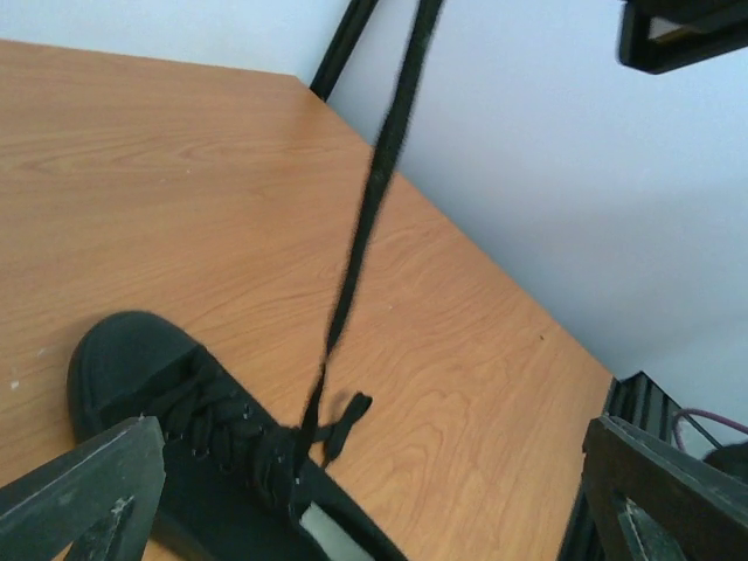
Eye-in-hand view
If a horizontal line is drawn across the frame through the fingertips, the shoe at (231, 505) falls below it.
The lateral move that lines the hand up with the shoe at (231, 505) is 7 cm left.
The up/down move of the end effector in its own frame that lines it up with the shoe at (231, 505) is 13 cm down.
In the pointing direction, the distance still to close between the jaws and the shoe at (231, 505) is 9 cm.
